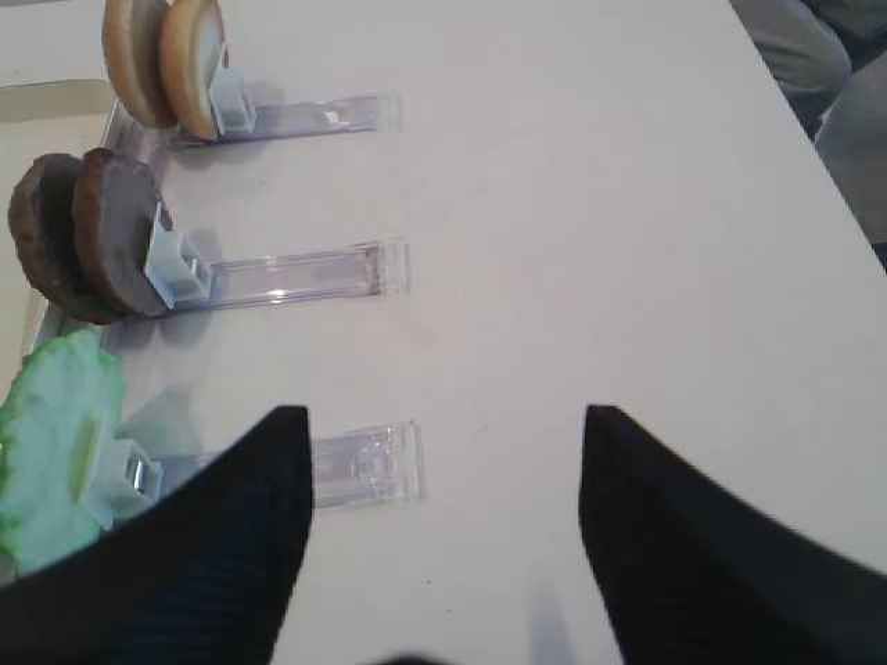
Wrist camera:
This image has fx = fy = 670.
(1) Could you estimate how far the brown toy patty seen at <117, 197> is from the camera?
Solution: 13.5 inches
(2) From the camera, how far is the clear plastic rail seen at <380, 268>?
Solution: 16.2 inches
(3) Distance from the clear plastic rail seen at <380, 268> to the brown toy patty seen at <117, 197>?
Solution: 5.7 inches
